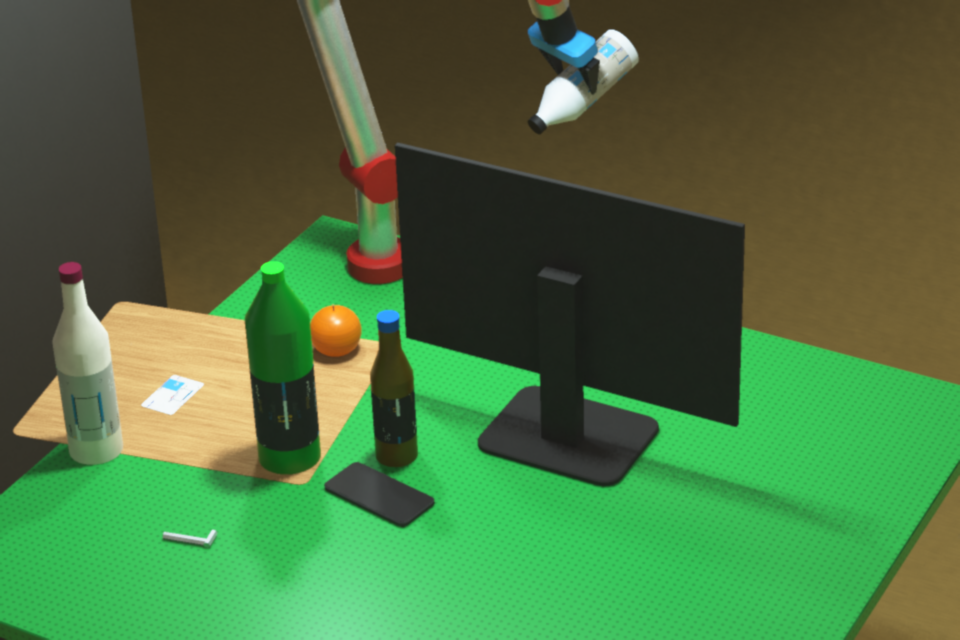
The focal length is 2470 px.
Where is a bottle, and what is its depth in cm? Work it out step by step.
Pixel: (574, 88)
Opposite edges: (532, 129), (628, 41)
Span in the image = √((628 - 532)² + (129 - 41)²) = 130 px
Actual span ≈ 21.0 cm
Distance from the camera = focal length × actual span / span in the image = 2470 × 21.0 / 130 = 399.0 cm
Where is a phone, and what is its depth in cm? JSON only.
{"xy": [379, 494], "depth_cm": 336.2}
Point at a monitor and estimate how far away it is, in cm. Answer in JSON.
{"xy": [572, 305], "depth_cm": 330.4}
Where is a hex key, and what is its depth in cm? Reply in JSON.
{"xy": [191, 539], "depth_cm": 329.3}
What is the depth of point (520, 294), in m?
3.374
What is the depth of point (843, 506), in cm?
332.0
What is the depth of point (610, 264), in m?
3.272
